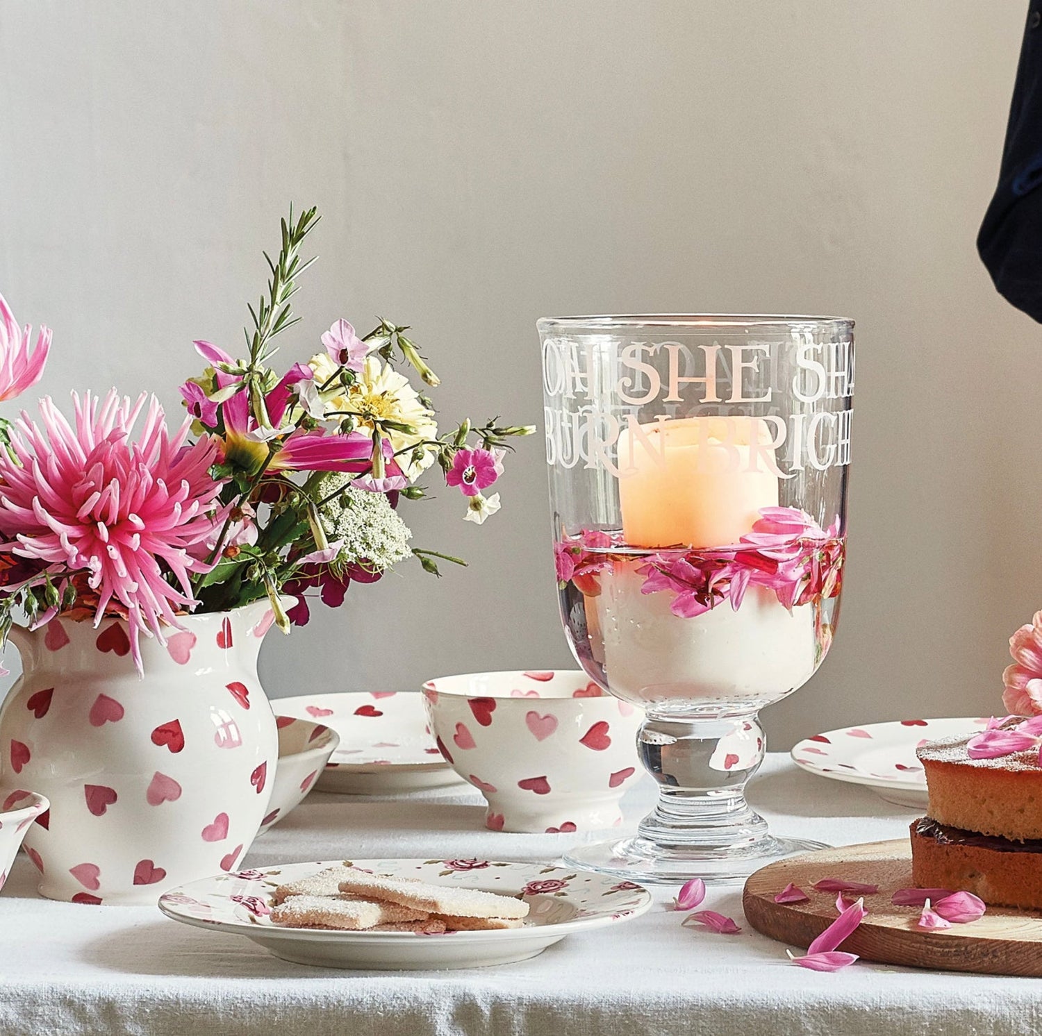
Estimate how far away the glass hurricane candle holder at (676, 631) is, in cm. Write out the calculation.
Edges: (687, 314), (687, 881)
Actual size ≈ 27.8 cm
Apparent size = 881 - 314 = 567 px
Focal length ≈ 3160 px
Distance = focal length · actual size / apparent size = 3160 · 27.8 / 567 = 154.9 cm
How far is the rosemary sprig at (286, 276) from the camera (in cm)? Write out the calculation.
Edges: (302, 210), (259, 367)
Actual size ≈ 7.6 cm
Apparent size = √((302 - 259)² + (367 - 210)²) = 163 px
Distance = focal length · actual size / apparent size = 3160 · 7.6 / 163 = 147.3 cm
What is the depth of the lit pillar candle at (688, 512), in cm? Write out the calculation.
Edges: (703, 416), (701, 705)
Actual size ≈ 14.1 cm
Apparent size = √((703 - 701)² + (705 - 416)²) = 289 px
Distance = focal length · actual size / apparent size = 3160 · 14.1 / 289 = 154.2 cm
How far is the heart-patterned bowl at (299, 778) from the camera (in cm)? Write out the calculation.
Edges: (281, 716), (262, 834)
Actual size ≈ 6.2 cm
Apparent size = √((281 - 262)² + (834 - 716)²) = 120 px
Distance = focal length · actual size / apparent size = 3160 · 6.2 / 120 = 163.3 cm
